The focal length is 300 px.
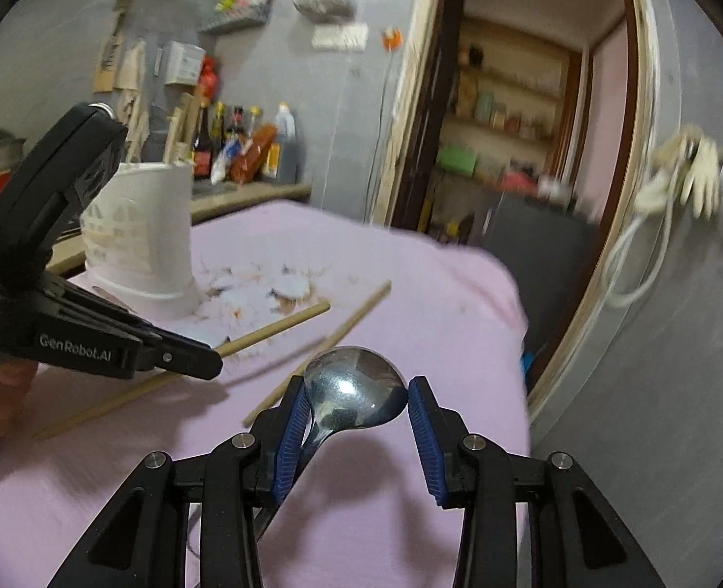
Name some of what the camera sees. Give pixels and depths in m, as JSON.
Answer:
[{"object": "steel spoon", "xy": [358, 385], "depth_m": 0.108}]

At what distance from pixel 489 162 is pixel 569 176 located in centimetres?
56.2

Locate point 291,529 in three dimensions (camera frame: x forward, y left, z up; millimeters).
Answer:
(108, 32, -110)

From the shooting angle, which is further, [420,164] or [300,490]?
[420,164]

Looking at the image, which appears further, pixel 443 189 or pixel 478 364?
pixel 443 189

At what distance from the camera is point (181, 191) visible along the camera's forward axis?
19.4 centimetres

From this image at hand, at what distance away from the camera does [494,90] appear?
1.589 m

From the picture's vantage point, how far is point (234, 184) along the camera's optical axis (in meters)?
0.774

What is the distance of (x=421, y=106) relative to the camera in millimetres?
809

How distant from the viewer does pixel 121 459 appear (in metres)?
0.107

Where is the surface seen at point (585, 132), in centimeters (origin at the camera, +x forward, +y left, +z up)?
(126.2, -135.5, 99.2)

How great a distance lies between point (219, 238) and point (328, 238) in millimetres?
166

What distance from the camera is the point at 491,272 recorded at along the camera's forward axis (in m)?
0.419

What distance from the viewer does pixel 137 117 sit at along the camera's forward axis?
60.8cm

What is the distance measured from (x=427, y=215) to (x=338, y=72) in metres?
1.225

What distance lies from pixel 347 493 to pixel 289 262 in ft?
0.936

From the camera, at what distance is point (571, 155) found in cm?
143.5

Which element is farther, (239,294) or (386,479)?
(239,294)
